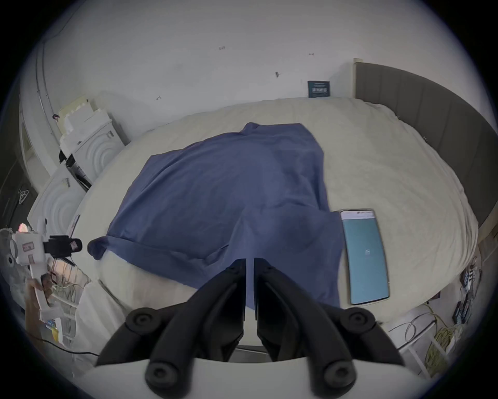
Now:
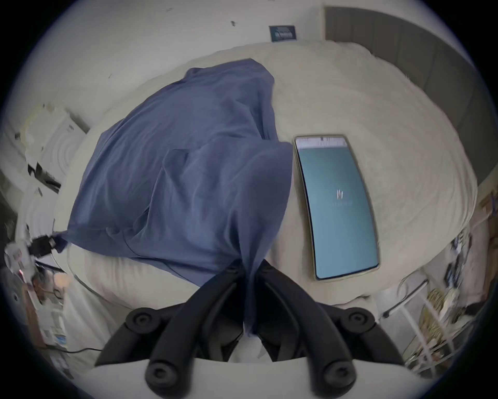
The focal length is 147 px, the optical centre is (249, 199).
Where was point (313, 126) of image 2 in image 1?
[352, 200]
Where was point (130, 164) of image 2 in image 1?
[196, 201]
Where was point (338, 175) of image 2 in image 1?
[366, 238]
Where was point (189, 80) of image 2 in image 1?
[248, 134]
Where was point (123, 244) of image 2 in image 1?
[190, 273]
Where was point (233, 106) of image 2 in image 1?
[295, 175]
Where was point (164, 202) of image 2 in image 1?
[241, 246]
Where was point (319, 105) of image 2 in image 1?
[357, 180]
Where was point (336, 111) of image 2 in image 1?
[368, 186]
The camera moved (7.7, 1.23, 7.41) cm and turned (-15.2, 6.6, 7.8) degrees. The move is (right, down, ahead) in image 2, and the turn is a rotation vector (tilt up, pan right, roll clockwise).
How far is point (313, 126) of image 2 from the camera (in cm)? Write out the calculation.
Match in image 1: (352, 200)
Lens distortion: too large to triangulate
Depth ≈ 17.6 cm
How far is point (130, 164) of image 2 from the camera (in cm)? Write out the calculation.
Match in image 1: (196, 201)
Lens distortion: too large to triangulate
Depth ≈ 22.7 cm
